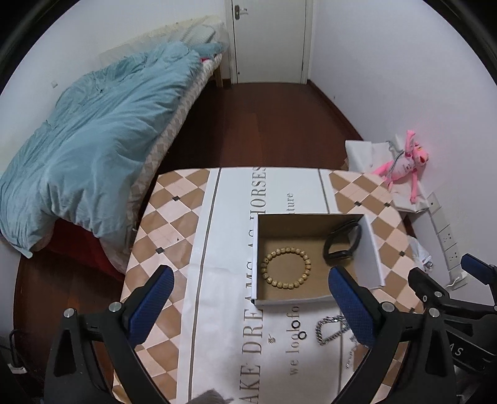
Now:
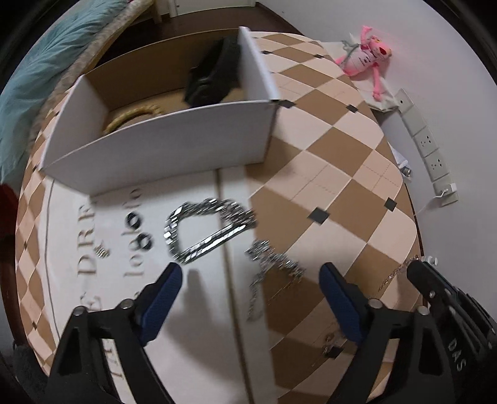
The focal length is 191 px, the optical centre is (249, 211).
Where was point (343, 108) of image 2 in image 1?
[397, 254]
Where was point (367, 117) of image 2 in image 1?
[408, 258]
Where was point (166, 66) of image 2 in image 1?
[315, 225]
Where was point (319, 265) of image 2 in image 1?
hidden
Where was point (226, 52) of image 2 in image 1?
[357, 235]
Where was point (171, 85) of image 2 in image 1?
[310, 234]
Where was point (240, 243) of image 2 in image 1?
[347, 335]
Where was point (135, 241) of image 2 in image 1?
[296, 335]
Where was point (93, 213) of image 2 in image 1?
[261, 316]
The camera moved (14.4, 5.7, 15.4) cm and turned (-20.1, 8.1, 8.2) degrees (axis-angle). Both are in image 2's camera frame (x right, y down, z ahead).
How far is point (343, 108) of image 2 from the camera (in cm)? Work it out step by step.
Same point in image 1: (397, 254)
Lens distortion: too large to triangulate
Depth by eye: about 18.0 cm
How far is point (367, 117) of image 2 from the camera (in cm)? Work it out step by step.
Same point in image 1: (408, 258)
Lens distortion: too large to triangulate
Depth by eye: about 17.9 cm
